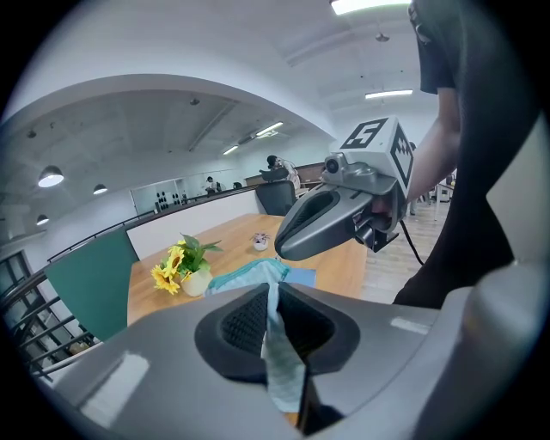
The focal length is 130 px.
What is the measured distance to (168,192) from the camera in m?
4.48

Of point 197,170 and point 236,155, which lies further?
point 236,155

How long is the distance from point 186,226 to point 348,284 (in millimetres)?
996

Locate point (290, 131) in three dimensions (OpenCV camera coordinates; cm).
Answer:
(57.0, -322.4, 426.3)

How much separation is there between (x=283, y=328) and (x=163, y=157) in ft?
20.93

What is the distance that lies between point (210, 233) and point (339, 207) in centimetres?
91.7

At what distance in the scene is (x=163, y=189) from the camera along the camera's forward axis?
434.9 centimetres

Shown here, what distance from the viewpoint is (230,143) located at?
519.0cm

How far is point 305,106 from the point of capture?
81.85 inches

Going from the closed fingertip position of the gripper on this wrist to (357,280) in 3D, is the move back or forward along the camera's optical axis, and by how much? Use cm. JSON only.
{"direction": "forward", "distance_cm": 20.0}

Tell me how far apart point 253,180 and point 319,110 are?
371.5cm

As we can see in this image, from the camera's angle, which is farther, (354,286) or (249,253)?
(249,253)

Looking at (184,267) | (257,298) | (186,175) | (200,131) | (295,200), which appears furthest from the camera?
(186,175)

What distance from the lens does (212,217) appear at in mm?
984

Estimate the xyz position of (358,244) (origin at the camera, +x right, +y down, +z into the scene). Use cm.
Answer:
(33.9, 10.4, 46.5)

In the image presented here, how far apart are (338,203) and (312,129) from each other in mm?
3371

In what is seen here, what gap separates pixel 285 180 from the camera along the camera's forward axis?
57.87 inches

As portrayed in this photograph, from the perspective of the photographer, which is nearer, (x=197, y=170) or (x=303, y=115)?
(x=303, y=115)

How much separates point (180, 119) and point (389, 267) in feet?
17.39

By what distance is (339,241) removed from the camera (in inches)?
4.64

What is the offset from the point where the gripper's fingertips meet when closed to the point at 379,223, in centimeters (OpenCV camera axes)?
(11.1, -4.9, 1.4)

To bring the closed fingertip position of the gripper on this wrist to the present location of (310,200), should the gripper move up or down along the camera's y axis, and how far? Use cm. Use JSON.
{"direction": "up", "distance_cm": 7.6}

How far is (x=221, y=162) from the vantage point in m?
5.55

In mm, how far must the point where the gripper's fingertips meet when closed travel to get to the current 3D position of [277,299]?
20

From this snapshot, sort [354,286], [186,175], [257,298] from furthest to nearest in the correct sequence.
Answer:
[186,175]
[354,286]
[257,298]

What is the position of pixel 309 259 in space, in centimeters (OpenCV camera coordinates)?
(12.6, 14.8, 44.4)

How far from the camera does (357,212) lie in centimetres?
10.6
